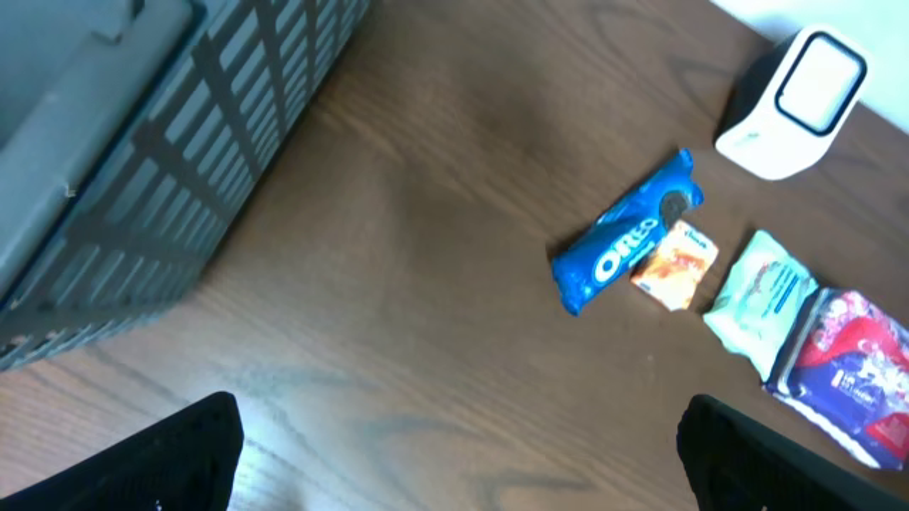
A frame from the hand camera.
Distance, please: fingertips to the blue packet at pixel x=627, y=233. -> 35.5 centimetres
